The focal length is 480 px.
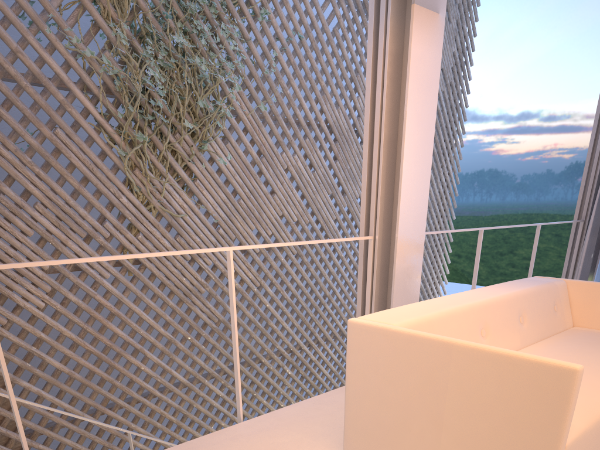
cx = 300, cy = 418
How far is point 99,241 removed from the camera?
7.78ft

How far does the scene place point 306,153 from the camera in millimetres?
3274

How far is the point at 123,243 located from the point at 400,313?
6.15 ft

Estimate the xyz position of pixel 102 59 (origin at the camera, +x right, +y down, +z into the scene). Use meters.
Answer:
(-0.91, -1.65, 2.22)

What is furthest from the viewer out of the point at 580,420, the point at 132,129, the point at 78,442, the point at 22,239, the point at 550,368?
the point at 78,442

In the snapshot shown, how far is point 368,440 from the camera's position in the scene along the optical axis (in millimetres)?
1149

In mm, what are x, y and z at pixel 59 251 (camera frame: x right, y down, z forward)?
(-1128, -787, 2261)

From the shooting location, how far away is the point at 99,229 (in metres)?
2.36

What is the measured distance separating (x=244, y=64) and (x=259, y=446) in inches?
102

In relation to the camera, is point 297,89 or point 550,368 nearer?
point 550,368

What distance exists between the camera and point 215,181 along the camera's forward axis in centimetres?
280

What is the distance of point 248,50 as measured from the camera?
2.79 m

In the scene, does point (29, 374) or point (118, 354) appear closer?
point (118, 354)

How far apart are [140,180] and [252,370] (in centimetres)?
143

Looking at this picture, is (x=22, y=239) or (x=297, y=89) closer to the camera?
(x=22, y=239)

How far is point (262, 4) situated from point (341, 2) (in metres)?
0.74

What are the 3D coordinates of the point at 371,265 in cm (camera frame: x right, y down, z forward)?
(24, -52, 162)

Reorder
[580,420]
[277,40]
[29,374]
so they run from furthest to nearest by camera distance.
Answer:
[29,374], [277,40], [580,420]

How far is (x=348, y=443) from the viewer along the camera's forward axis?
1.20 m

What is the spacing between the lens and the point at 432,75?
140 centimetres

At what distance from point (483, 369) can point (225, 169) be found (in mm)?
2478

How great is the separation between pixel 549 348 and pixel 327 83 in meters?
2.93

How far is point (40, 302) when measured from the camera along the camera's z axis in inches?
88.1
